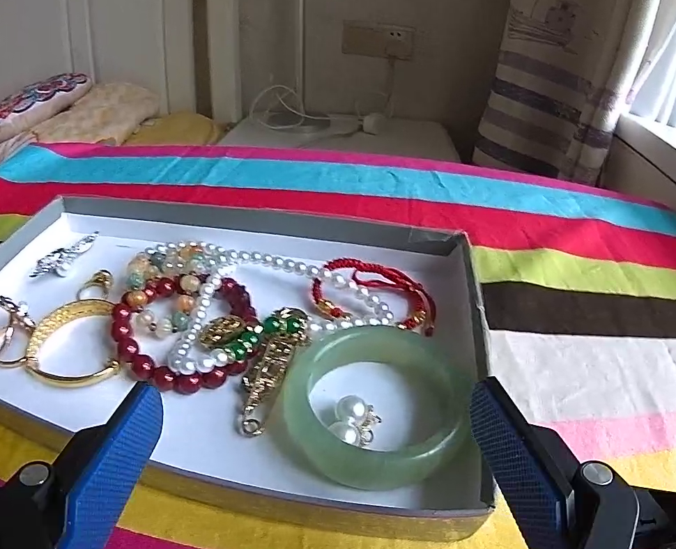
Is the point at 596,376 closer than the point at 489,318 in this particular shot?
Yes

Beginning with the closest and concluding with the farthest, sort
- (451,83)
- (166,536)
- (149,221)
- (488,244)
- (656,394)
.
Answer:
(166,536) → (656,394) → (149,221) → (488,244) → (451,83)

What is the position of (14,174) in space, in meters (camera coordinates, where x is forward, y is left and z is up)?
(0.381, 0.370, 0.115)

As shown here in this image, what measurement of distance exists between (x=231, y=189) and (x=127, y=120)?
2.459 feet

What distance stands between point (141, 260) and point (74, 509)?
192 millimetres

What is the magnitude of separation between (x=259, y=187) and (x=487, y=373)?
0.262m

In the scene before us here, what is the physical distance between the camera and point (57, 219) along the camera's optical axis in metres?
0.271

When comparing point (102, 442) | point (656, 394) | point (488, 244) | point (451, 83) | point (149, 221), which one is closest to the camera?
point (102, 442)

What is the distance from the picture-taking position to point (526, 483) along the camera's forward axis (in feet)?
0.249

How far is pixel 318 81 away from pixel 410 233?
2.976 ft

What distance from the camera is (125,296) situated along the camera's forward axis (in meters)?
0.206

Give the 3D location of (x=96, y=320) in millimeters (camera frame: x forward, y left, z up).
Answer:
(212, 135, -26)

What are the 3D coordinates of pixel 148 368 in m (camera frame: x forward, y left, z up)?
(0.178, 0.085, -0.043)

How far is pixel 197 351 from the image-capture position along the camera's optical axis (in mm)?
201

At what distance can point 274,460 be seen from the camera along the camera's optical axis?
159mm

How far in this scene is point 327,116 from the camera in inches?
40.48

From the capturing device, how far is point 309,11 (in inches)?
36.06

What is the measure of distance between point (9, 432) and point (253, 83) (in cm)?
105.2

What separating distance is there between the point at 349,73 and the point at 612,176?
70.2 cm

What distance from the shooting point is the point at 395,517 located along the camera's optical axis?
11.8cm

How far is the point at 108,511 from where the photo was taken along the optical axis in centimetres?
7.1

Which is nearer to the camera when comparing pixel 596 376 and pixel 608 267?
pixel 596 376
